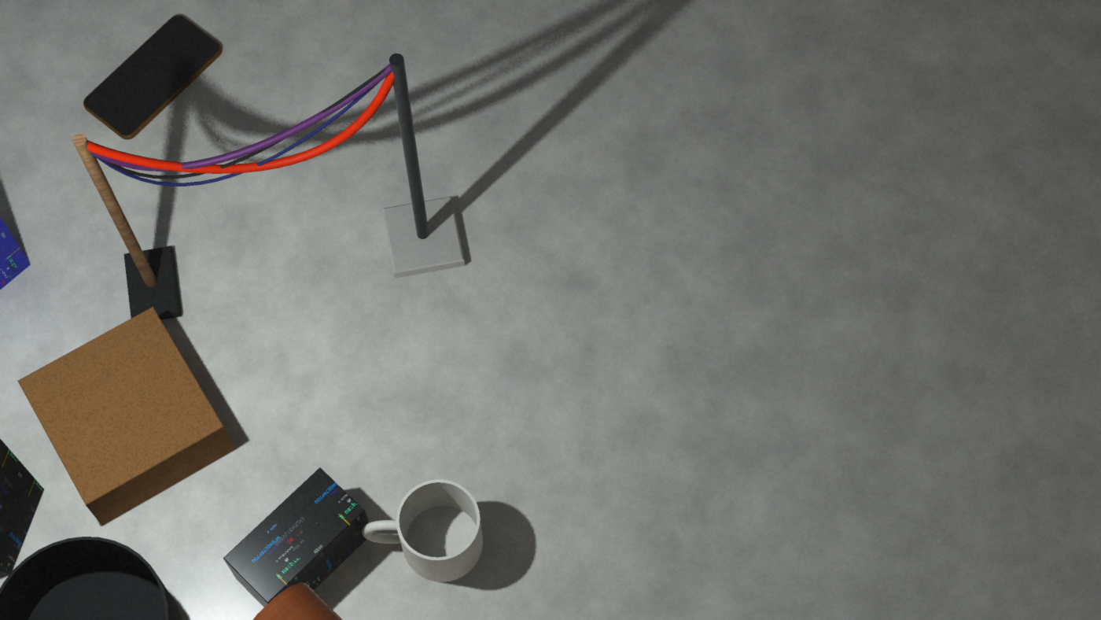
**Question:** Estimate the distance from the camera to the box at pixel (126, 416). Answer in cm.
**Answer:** 174cm.

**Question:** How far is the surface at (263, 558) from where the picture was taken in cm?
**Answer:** 167cm.

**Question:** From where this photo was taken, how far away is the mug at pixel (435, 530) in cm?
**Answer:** 176cm.

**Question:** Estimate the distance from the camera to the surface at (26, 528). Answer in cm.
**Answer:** 176cm.

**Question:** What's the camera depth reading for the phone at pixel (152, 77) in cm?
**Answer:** 197cm.

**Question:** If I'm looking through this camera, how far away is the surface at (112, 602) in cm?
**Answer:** 173cm.

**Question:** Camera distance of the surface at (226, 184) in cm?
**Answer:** 193cm.

